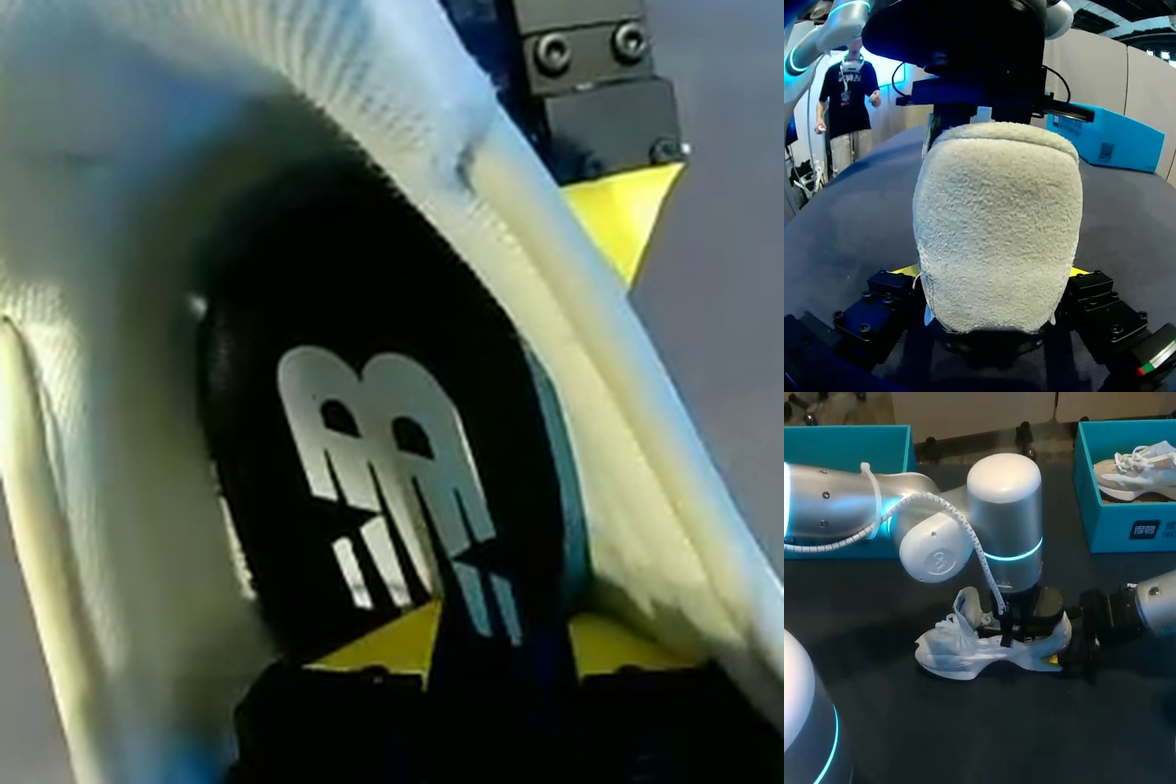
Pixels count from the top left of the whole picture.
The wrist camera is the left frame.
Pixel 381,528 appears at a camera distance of 11.0 centimeters.
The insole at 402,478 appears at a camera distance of 10.8 centimeters.
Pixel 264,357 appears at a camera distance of 10.9 centimeters.
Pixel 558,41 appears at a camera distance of 7.8 centimeters.
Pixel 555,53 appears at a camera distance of 7.8 centimeters.
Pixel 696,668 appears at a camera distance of 7.4 centimeters.
